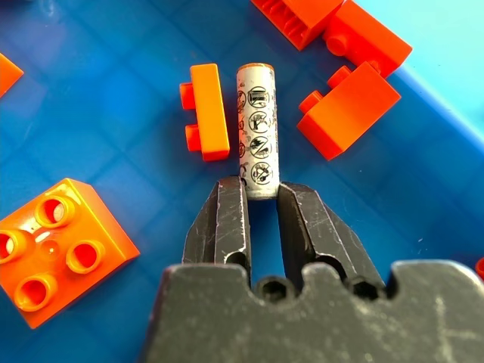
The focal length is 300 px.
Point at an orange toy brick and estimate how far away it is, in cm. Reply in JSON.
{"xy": [63, 242], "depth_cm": 9.1}
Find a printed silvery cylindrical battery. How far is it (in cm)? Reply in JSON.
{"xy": [255, 83], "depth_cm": 10.3}
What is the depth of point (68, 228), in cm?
9.2
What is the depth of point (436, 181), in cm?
12.1
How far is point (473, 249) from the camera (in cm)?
11.6
